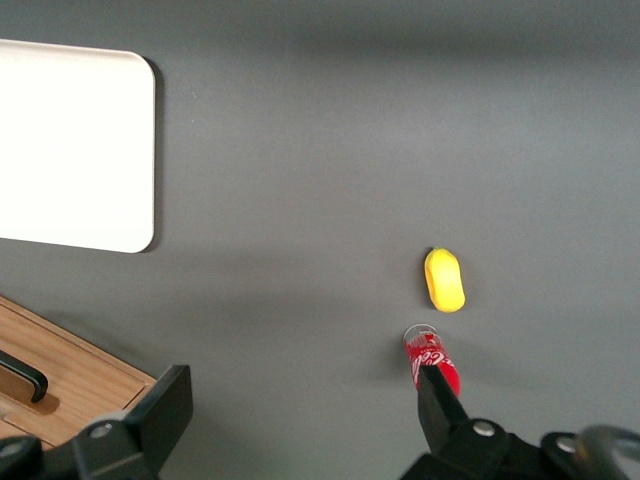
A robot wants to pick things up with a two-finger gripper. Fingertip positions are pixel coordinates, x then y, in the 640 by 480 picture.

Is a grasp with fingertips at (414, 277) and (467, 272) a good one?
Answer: Yes

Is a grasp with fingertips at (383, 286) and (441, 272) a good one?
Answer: No

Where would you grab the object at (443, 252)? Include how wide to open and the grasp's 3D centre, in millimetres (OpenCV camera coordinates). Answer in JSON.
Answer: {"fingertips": [[419, 281], [463, 273]], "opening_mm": 59, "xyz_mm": [155, 49, 513]}

